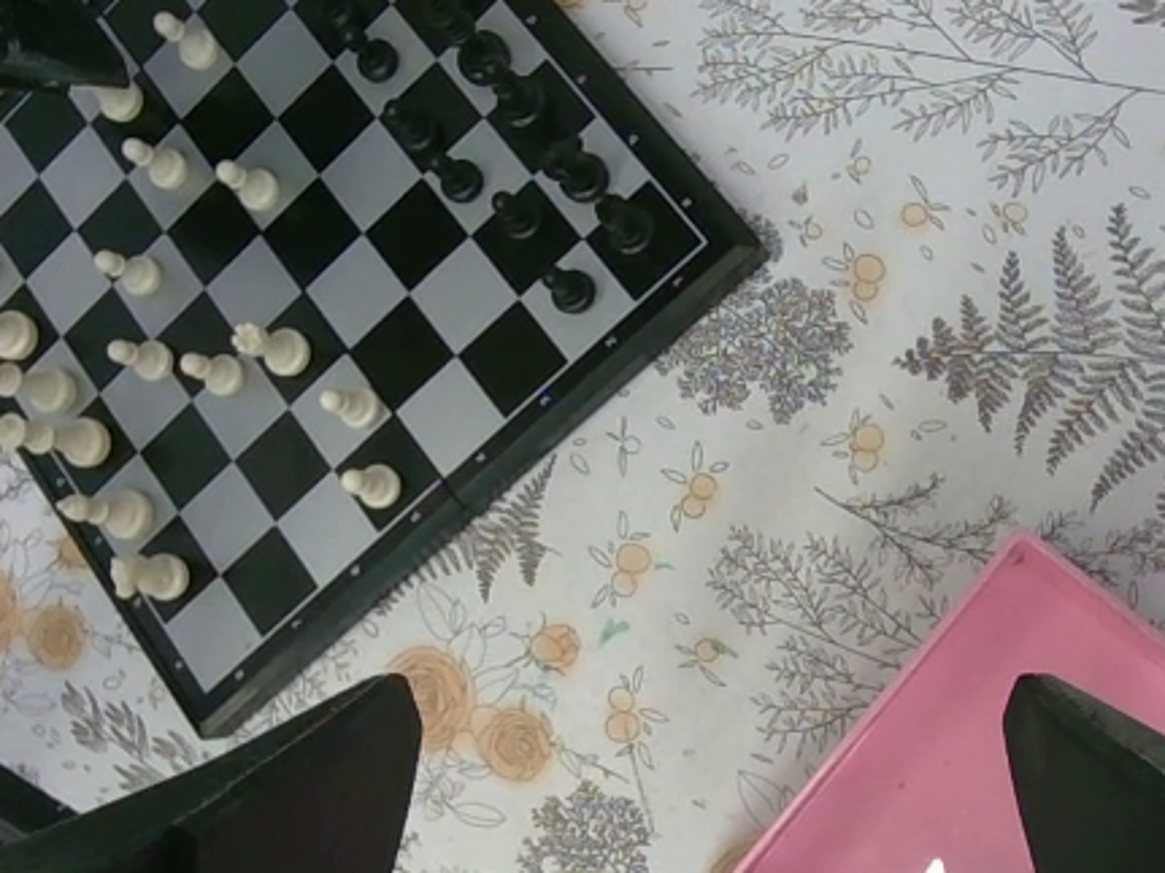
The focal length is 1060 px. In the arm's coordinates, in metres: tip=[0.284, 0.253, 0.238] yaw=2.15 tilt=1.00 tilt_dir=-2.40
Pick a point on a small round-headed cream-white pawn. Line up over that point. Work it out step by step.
Small round-headed cream-white pawn: at (222, 371)
Where the gripper would land: (880, 692)
Error right in the picture ≈ -0.242 m
Error up in the picture ≈ 0.125 m
Picture right, in the arm's axes = (cos(yaw), sin(yaw)) = (cos(2.15), sin(2.15)) = (-0.547, 0.837)
Picture up, in the arm's axes = (-sin(yaw), cos(yaw)) = (-0.837, -0.547)
Move = error right × picture right + error up × picture up = -0.242 × (-0.547, 0.837) + 0.125 × (-0.837, -0.547) = (0.028, -0.271) m
Target = tip + move = (0.284, 0.253) + (0.028, -0.271) = (0.312, -0.018) m
Length of the move = √(0.028² + (-0.271)²) = 0.272 m
Lined up before the move (within 0.02 m)? 0.272 ≥ 0.02, so no
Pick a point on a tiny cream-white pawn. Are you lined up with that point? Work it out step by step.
Tiny cream-white pawn: at (168, 168)
Where the gripper would land: (880, 692)
Error right in the picture ≈ -0.268 m
Error up in the picture ≈ 0.208 m
Picture right, in the arm's axes = (cos(yaw), sin(yaw)) = (cos(2.15), sin(2.15)) = (-0.547, 0.837)
Picture up, in the arm's axes = (-sin(yaw), cos(yaw)) = (-0.837, -0.547)
Move = error right × picture right + error up × picture up = -0.268 × (-0.547, 0.837) + 0.208 × (-0.837, -0.547) = (-0.027, -0.338) m
Target = tip + move = (0.284, 0.253) + (-0.027, -0.338) = (0.257, -0.085) m
Length of the move = √((-0.027)² + (-0.338)²) = 0.339 m
Lined up (within 0.02 m)? 0.339 ≥ 0.02, so no
